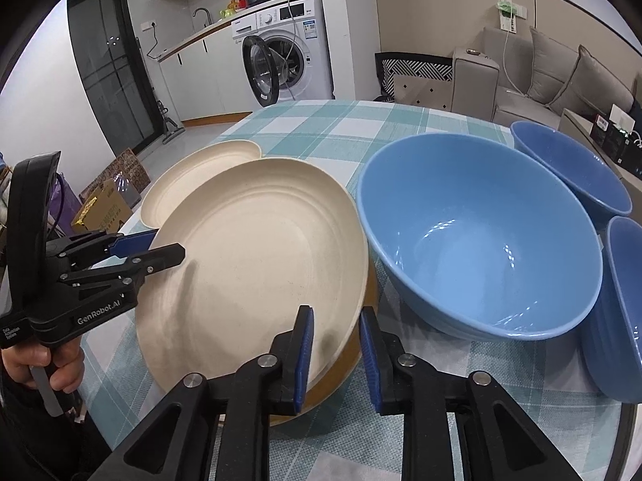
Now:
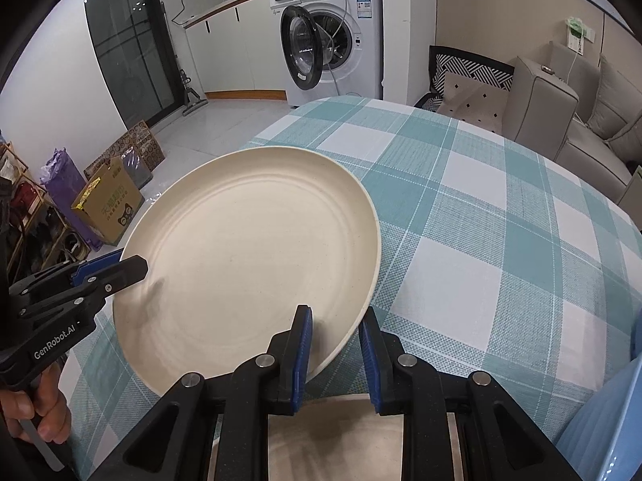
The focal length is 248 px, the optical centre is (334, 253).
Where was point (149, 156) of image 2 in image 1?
[137, 180]
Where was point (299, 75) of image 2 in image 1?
[262, 96]
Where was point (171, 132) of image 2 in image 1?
[153, 160]
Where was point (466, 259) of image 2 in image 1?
[333, 162]
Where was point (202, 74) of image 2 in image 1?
[178, 104]
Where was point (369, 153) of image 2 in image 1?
[287, 130]
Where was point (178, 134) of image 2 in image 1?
[160, 161]
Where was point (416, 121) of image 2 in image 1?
[327, 107]
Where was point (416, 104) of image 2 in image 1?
hidden
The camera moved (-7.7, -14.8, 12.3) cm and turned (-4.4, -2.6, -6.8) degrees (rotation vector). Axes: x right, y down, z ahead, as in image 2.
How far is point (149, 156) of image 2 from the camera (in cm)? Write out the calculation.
In image 1: (137, 180)
Lens distortion: too large to triangulate
Depth by eye ~ 112.7 cm
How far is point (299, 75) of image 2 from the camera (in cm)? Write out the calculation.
In image 1: (262, 96)
Lens distortion: too large to triangulate
Depth by eye ~ 103.5 cm
